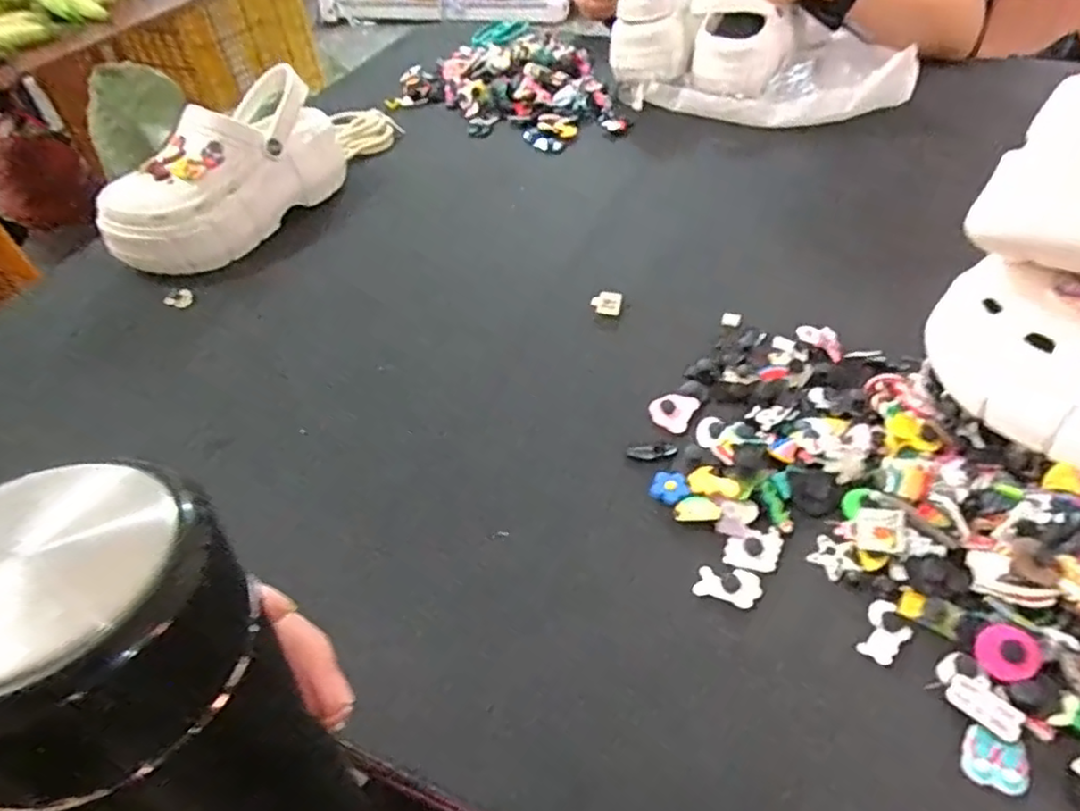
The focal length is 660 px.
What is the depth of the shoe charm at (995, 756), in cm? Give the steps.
Endpoints: (961, 748), (1030, 777)
Physical size ≈ 3.5 cm
Size in the image = √((1030 − 961)² + (777 − 748)²) = 75 px
Depth = focal length × physical size / size in the image = 660 × 3.5 / 75 = 30.8 cm
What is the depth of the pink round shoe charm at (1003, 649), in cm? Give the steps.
Endpoints: (972, 652), (1042, 652)
Physical size ≈ 3.5 cm
Size in the image = 1042 − 972 = 70 px
Depth = focal length × physical size / size in the image = 660 × 3.5 / 70 = 33.0 cm
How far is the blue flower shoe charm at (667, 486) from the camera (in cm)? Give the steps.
Endpoints: (648, 489), (690, 489)
Physical size ≈ 2.6 cm
Size in the image = 690 − 648 = 42 px
Depth = focal length × physical size / size in the image = 660 × 2.6 / 42 = 40.9 cm
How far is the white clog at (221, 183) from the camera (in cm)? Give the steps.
Endpoints: (111, 253), (319, 109)
Physical size ≈ 25.0 cm
Size in the image = √((319 − 111)² + (253 − 109)²) = 253 px
Depth = focal length × physical size / size in the image = 660 × 25.0 / 253 = 65.2 cm
